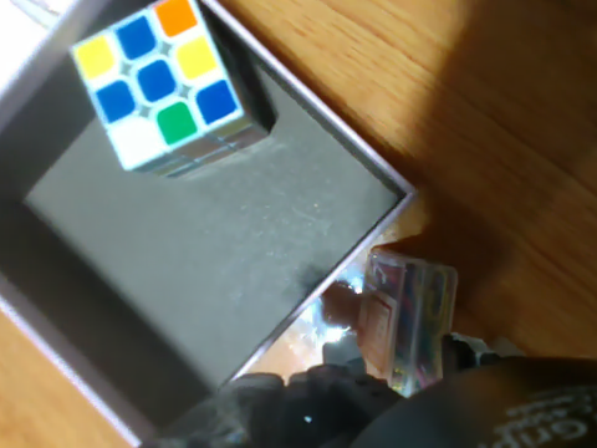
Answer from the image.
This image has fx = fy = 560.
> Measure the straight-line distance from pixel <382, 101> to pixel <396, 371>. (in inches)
Estimated: 5.0 inches.
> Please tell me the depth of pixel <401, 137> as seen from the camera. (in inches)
Estimated at 10.7 inches.
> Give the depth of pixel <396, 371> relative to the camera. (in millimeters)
I'd estimate 225 millimeters.
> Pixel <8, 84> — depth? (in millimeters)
I'd estimate 220 millimeters.
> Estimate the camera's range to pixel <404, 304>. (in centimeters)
I'd estimate 22.4 centimeters.
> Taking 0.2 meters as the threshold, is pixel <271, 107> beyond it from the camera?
Yes.
